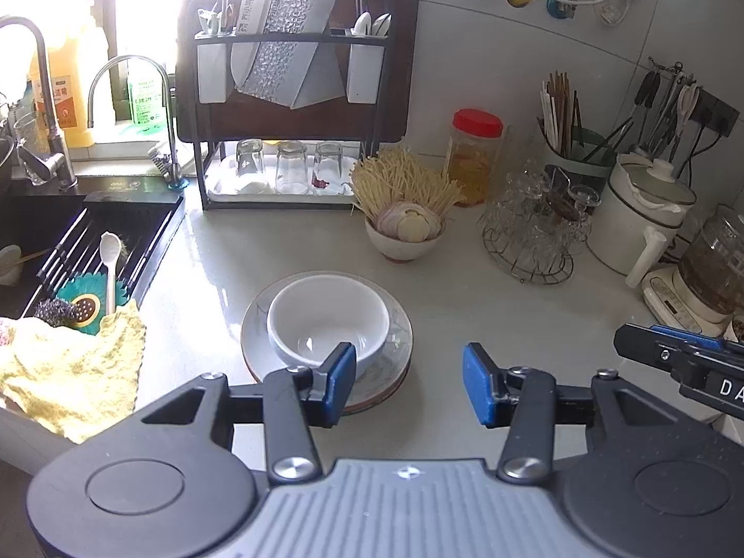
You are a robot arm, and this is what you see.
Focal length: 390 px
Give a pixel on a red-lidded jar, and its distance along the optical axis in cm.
column 474, row 157, 68.4 cm
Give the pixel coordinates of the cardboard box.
I don't see any cardboard box in this image.
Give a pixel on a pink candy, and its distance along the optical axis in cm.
There isn't a pink candy in this view.
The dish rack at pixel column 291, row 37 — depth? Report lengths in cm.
Approx. 44.7 cm.
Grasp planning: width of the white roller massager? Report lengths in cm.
This photo doesn't show any white roller massager.
